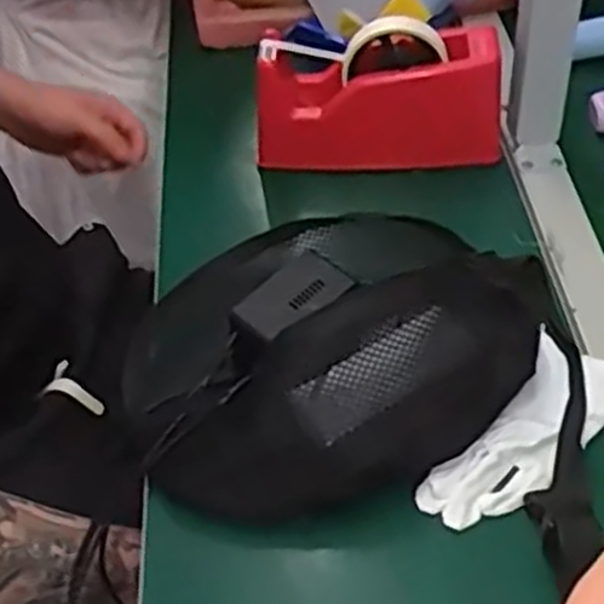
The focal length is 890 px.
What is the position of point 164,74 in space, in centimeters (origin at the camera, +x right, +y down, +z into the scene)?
(-14.5, -23.9, 96.1)

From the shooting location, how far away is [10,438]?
2.261ft

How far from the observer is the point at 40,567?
55.4 cm

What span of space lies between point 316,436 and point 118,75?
567mm

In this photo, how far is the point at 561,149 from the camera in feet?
2.47

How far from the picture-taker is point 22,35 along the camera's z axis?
2.947 feet

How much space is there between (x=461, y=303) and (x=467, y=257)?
0.107 feet

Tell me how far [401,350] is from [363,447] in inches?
2.66

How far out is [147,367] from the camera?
0.62m

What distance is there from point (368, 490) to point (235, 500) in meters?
0.08

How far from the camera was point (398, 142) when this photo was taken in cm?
73.7

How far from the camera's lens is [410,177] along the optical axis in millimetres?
747

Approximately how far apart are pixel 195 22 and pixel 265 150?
0.21m

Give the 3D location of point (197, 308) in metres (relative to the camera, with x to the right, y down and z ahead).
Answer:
(-0.074, 0.005, 0.633)

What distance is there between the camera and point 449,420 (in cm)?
52.3

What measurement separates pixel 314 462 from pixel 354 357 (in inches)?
2.79

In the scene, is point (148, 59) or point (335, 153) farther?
point (148, 59)

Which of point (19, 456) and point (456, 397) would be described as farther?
point (19, 456)

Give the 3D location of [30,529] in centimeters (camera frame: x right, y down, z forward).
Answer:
(-17.0, 14.3, 55.4)

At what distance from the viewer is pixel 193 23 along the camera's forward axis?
0.89 meters

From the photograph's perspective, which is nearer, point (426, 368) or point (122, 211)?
point (426, 368)

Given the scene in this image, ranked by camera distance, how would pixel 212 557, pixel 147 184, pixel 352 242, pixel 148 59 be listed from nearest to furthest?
pixel 212 557
pixel 352 242
pixel 148 59
pixel 147 184

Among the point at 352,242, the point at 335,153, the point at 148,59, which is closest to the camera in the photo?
the point at 352,242
